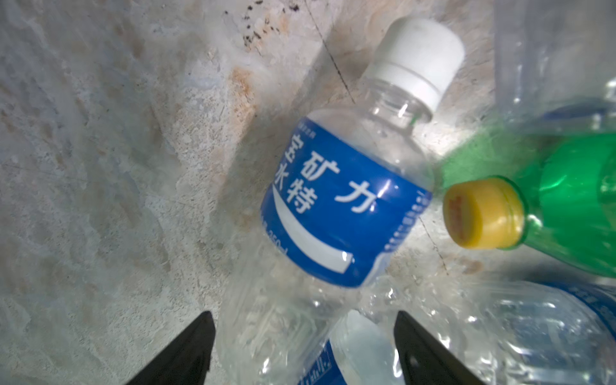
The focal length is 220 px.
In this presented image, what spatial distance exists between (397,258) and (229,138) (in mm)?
132

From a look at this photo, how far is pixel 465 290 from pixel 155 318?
240mm

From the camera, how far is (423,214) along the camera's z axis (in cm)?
13.8

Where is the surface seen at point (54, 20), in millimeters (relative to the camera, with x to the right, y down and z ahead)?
(-131, -87, 114)

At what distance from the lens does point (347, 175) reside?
76mm

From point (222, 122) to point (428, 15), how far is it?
0.117 metres

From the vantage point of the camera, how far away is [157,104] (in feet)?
0.409

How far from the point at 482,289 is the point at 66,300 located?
1.046 ft

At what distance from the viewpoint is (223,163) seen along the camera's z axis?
13.4 centimetres

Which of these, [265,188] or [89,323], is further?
[89,323]

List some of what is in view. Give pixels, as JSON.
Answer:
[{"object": "green yellow-capped bottle", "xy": [573, 200]}]

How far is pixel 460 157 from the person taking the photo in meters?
0.125

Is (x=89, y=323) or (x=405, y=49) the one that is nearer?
(x=405, y=49)

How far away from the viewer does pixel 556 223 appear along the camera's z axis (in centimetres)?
10.1

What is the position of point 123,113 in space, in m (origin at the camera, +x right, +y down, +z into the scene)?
(-0.107, -0.046, 0.127)

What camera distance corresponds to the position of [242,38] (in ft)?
0.367

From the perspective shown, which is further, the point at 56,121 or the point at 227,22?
the point at 56,121

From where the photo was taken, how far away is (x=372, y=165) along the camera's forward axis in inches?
3.02
